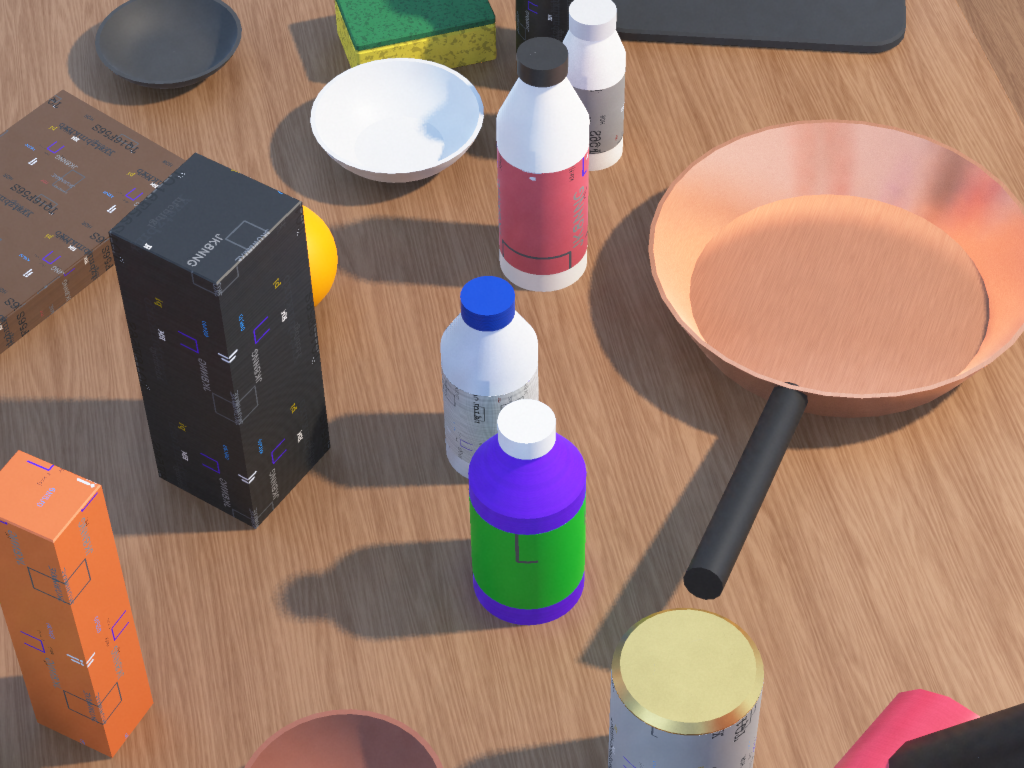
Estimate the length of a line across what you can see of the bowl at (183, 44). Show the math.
Actual size: about 9.8 cm
Opposite edges: (95, 44), (238, 44)
Apparent size = 238 - 95 = 143 px
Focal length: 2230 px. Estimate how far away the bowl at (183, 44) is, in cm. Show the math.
Depth = focal length * actual size / apparent size = 2230 * 9.8 / 143 = 152.8 cm
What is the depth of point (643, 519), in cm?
127.9
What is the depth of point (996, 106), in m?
1.51
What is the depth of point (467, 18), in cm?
152.1
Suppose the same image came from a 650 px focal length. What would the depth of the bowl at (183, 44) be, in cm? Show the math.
Depth = focal length * actual size / apparent size = 650 * 9.8 / 143 = 44.5 cm
